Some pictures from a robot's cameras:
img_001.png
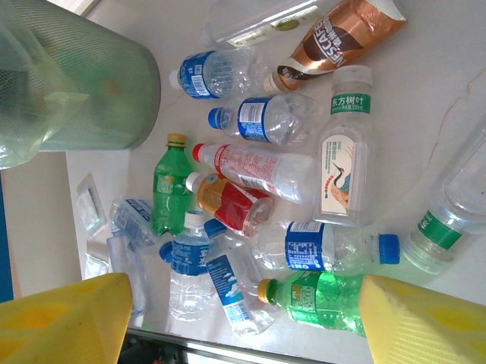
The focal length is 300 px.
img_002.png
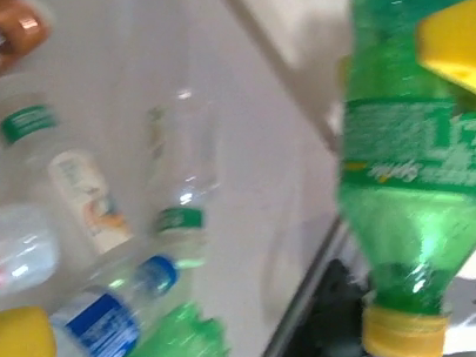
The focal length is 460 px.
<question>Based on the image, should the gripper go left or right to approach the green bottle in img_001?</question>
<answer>right</answer>
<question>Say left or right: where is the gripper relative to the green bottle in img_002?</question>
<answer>left</answer>
